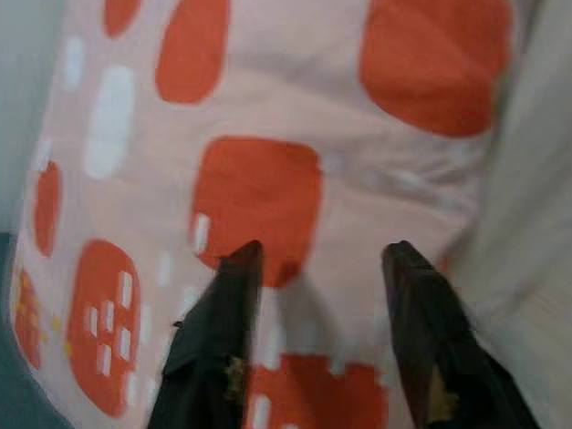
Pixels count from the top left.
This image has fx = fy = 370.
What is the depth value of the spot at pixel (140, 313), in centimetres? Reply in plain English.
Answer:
The depth of the spot at pixel (140, 313) is 16.7 cm.
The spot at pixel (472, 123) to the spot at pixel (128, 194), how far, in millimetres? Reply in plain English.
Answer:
Measured point to point, the spot at pixel (472, 123) and the spot at pixel (128, 194) are 143 mm apart.
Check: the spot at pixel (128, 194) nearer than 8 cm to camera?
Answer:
no
